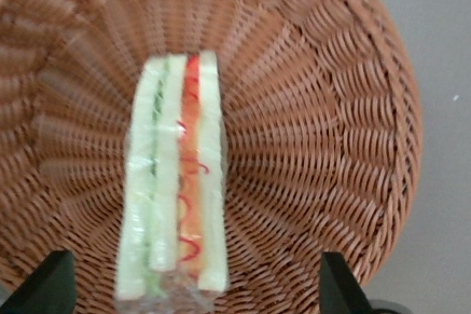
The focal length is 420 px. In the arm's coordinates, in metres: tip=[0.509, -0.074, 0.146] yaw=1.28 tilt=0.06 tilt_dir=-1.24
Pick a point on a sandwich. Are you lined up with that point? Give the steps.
Sandwich: at (176, 173)
Spot straight below the gripper: (208, 222)
Offset right in the picture: about -0.016 m
Offset up in the picture: about 0.020 m
Picture right, in the arm's axes = (cos(yaw), sin(yaw)) = (cos(1.28), sin(1.28)) = (0.287, 0.958)
Picture up, in the arm's axes = (-sin(yaw), cos(yaw)) = (-0.958, 0.287)
Move = offset right * picture right + offset up * picture up = -0.016 * (0.287, 0.958) + 0.020 * (-0.958, 0.287) = (-0.024, -0.010) m
New position = tip + move = (0.509, -0.074) + (-0.024, -0.010) = (0.485, -0.084) m
Distance to move = sqrt((-0.024)^2 + (-0.010)^2) = 0.026 m
Lined up (within 0.02 m)? 0.026 >= 0.02, so no
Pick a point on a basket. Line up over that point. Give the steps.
Basket: at (337, 130)
Spot straight below the gripper: (208, 222)
Offset right in the picture: about 0.081 m
Offset up in the picture: about 0.021 m
Picture right, in the arm's axes = (cos(yaw), sin(yaw)) = (cos(1.28), sin(1.28)) = (0.287, 0.958)
Picture up, in the arm's axes = (-sin(yaw), cos(yaw)) = (-0.958, 0.287)
Move = offset right * picture right + offset up * picture up = 0.081 * (0.287, 0.958) + 0.021 * (-0.958, 0.287) = (0.003, 0.084) m
New position = tip + move = (0.509, -0.074) + (0.003, 0.084) = (0.512, 0.010) m
Distance to move = sqrt(0.003^2 + 0.084^2) = 0.084 m
Lined up before the move (within 0.02 m)? 0.084 >= 0.02, so no
